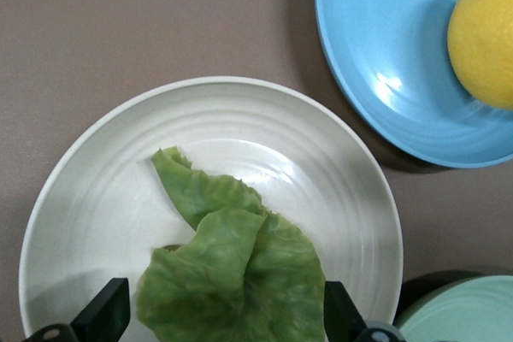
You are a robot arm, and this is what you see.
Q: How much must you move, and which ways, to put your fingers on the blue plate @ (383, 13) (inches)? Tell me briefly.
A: That's 3.8 inches to the right, 6.3 inches up and 2.4 inches forward.
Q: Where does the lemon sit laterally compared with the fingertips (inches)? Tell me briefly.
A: Looks like 5.6 inches to the right.
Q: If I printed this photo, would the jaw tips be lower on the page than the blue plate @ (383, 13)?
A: Yes.
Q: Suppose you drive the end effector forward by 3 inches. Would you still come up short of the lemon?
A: no
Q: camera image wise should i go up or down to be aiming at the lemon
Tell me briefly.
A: Up, in the camera frame.
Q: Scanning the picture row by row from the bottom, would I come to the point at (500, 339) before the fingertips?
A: Yes.
